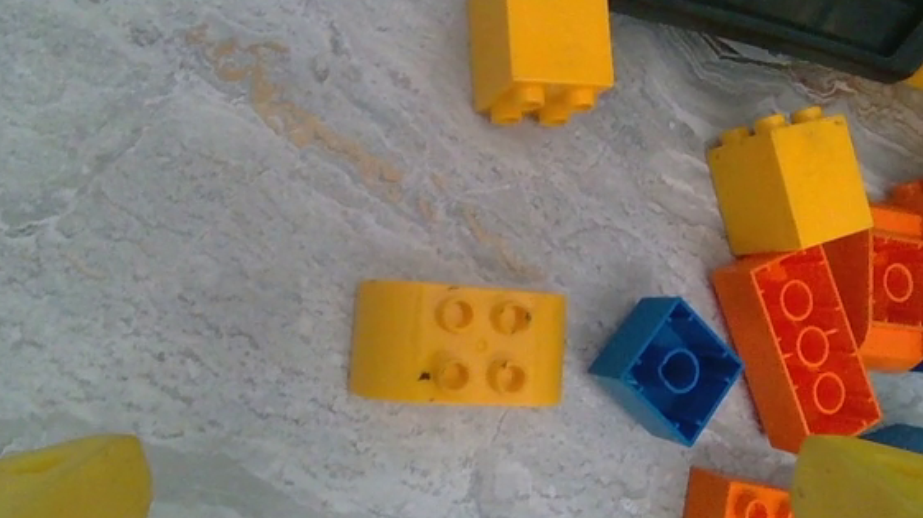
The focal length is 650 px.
Query: If I poke the left side of the blue brick near (x=667, y=367), as seen in the image, does it move closer to the yellow brick near (x=431, y=342)?
Result: No
Query: Cutting away the image from the bottom up, is the blue brick near (x=667, y=367) gone before the yellow cube near (x=538, y=10)?
Result: Yes
Query: If the screen darkens row by row starting at the bottom, which of the blue brick near (x=667, y=367) or the yellow cube near (x=538, y=10) goes dark first?
Result: The blue brick
Query: From the camera's viewpoint, on which side of the blue brick near (x=667, y=367) is the yellow brick near (x=431, y=342) located: right or left?
Result: Left
